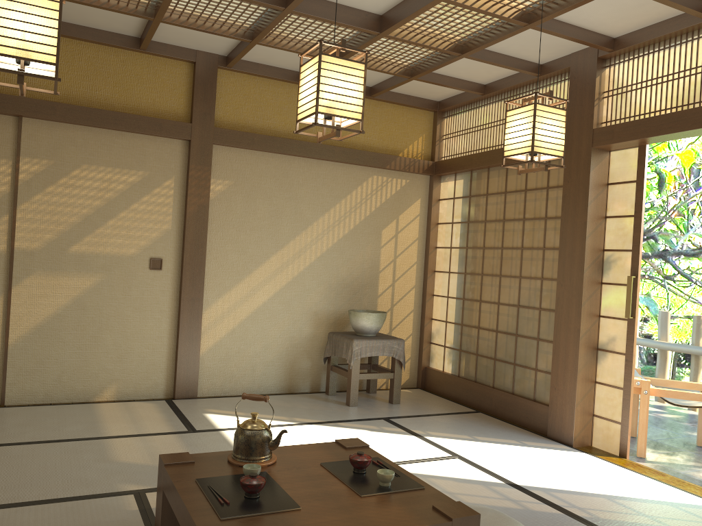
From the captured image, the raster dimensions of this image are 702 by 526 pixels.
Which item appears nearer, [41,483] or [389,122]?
[41,483]

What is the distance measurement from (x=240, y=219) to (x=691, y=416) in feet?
16.4

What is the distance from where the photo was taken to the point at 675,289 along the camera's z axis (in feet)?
31.2

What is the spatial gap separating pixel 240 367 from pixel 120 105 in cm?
247

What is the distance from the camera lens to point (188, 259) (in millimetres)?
5207

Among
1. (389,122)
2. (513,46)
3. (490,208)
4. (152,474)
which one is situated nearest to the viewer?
(152,474)

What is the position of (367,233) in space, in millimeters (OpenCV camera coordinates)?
(161, -298, 6069)

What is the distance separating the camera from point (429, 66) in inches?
199

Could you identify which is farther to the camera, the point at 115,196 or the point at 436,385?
the point at 436,385

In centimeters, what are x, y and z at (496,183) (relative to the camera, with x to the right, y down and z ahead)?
(133, -73, 557)

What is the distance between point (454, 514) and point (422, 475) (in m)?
1.46

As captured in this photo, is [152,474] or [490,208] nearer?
[152,474]

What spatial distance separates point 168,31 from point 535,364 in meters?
3.99

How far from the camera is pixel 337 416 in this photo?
16.2 feet

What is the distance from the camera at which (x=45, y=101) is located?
15.4 feet

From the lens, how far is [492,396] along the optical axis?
5.39 metres

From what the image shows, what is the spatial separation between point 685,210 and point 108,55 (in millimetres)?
8542

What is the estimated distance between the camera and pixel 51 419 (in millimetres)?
4355

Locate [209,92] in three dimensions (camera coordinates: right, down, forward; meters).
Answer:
(-1.22, -1.47, 5.25)

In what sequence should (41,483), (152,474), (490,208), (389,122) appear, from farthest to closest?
(389,122), (490,208), (152,474), (41,483)

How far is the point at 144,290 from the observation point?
5130mm

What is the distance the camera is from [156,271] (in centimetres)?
517

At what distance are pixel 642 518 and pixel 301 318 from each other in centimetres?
336
